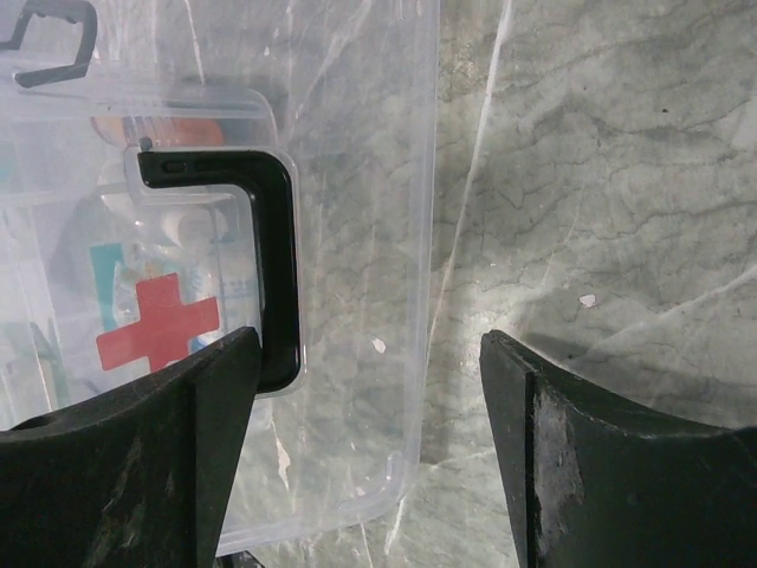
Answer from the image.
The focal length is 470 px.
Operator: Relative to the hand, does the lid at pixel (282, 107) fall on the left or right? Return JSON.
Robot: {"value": "left"}
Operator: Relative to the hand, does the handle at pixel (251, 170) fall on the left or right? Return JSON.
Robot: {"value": "left"}
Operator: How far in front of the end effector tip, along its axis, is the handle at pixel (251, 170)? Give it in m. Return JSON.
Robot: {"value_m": 0.031}
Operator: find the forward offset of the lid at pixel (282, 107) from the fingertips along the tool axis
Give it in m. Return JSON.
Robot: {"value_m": 0.118}
